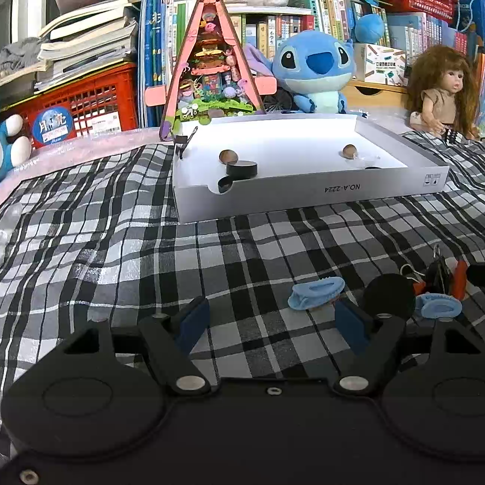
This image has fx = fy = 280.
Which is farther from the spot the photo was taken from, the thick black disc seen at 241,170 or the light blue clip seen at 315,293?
the thick black disc
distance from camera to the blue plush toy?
roughly 403 millimeters
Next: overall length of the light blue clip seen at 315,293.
roughly 38 millimeters
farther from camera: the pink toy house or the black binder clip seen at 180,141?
the pink toy house
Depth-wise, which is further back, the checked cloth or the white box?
the white box
